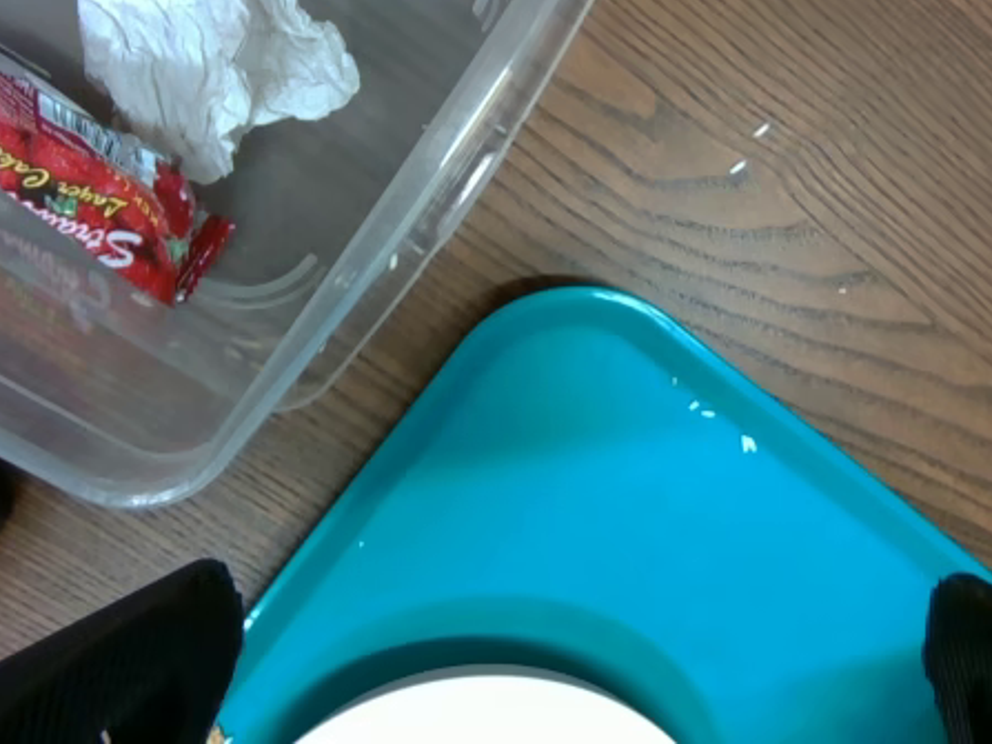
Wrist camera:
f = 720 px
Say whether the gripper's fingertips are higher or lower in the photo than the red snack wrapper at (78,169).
lower
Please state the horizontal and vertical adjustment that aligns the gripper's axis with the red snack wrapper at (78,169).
13.5 centimeters to the left, 3.1 centimeters up
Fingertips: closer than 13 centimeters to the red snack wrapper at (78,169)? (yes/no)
no
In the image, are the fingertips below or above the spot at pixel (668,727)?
above
